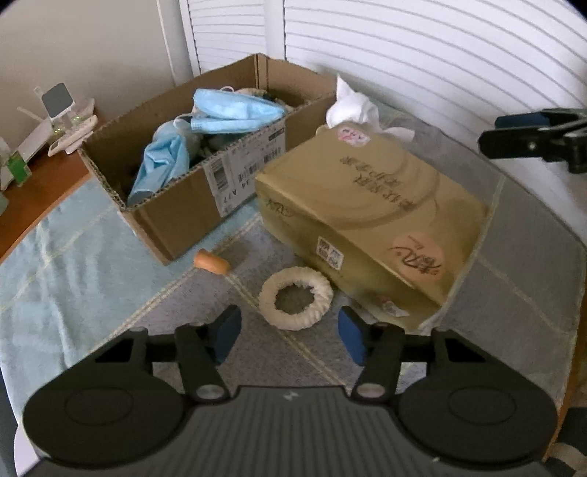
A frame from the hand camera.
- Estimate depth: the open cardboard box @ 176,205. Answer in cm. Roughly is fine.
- approx. 16 centimetres
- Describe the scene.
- Black gripper fingers reach toward a pale ring-shaped object on a grey tabletop. Behind it are an open cardboard box with crumpled blue and white material inside and a gold box with something white sticking out at the far end. A small orange-brown piece lies nearby, and another black device part shows at the right edge.
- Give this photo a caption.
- A robot gripper hovers over a table holding a white ring, an open cardboard box and a gold box.
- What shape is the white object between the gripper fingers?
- A ring, like a donut.
